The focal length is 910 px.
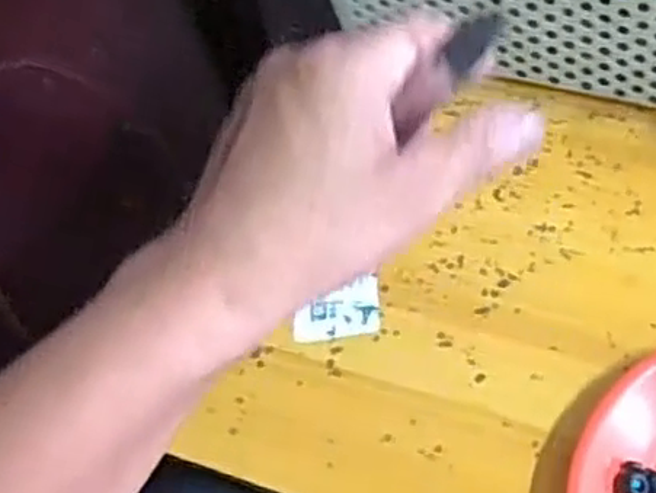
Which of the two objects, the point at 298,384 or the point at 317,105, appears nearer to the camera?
the point at 317,105

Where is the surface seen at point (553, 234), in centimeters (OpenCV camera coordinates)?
(13.6, -0.7, 53.9)

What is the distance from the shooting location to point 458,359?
50.8 centimetres

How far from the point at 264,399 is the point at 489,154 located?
255 mm

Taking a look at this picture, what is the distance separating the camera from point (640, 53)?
21.05 inches

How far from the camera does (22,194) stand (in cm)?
62.7

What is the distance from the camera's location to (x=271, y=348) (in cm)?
53.6

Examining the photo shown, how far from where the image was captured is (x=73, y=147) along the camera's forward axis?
2.123 feet

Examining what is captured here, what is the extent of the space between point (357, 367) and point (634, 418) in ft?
0.52

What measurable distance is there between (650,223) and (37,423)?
0.37 m

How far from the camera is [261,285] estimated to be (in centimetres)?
29.7

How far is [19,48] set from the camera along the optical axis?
0.60 meters

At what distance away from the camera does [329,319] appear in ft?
1.77

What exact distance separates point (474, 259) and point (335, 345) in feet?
0.32

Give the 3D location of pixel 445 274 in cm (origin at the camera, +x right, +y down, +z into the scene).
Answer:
(7.0, 1.7, 54.0)

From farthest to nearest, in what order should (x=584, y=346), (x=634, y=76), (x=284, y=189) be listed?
(x=634, y=76) → (x=584, y=346) → (x=284, y=189)

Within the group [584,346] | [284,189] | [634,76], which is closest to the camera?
[284,189]

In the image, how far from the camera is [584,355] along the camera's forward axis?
0.49 meters

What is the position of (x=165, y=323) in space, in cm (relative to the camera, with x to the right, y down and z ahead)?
(-5.0, 2.4, 29.9)

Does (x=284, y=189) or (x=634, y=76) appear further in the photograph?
(x=634, y=76)

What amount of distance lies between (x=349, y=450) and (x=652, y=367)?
6.55 inches

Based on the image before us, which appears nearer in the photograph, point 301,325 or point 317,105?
point 317,105

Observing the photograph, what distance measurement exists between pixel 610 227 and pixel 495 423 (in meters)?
0.14
